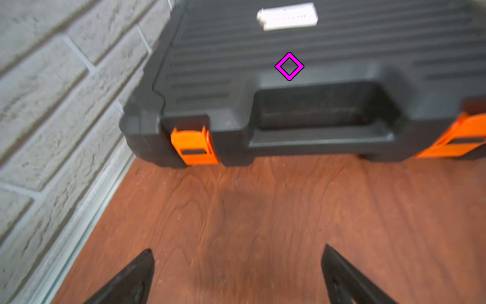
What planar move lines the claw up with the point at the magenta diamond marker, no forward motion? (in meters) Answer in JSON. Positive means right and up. {"right_m": 0.048, "up_m": 0.087}
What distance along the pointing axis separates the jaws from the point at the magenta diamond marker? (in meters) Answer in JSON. {"result_m": 0.113}
